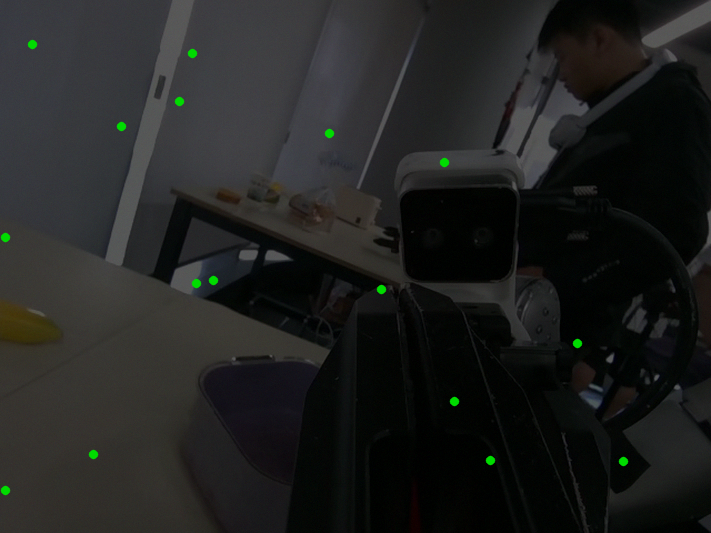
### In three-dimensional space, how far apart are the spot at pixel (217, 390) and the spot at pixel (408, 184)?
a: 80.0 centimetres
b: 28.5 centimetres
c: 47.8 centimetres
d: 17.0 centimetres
b

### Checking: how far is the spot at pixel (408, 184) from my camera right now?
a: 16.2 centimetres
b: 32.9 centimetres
a

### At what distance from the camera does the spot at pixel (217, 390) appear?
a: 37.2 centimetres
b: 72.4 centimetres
a

